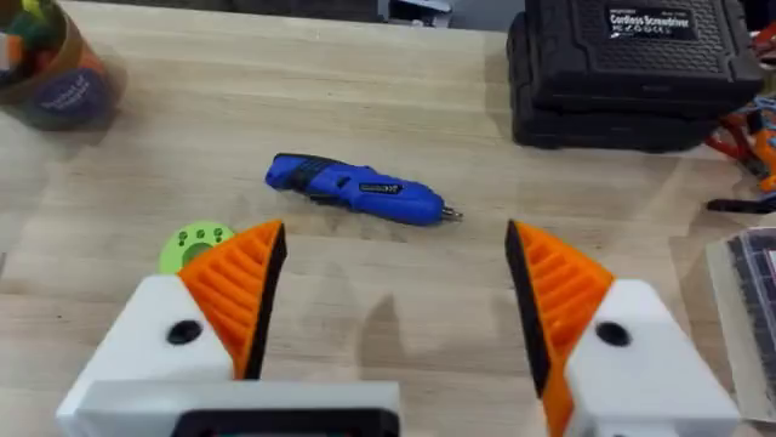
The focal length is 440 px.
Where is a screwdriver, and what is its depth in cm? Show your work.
Location: (358, 191)
Opposite edges: (269, 166), (457, 212)
Size in the image = √((457 - 269)² + (212 - 166)²) = 194 px
Actual size ≈ 22.4 cm
Depth = focal length · actual size / size in the image = 440 · 22.4 / 194 = 50.8 cm
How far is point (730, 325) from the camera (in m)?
0.475
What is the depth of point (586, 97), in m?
0.475
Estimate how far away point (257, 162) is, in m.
0.543
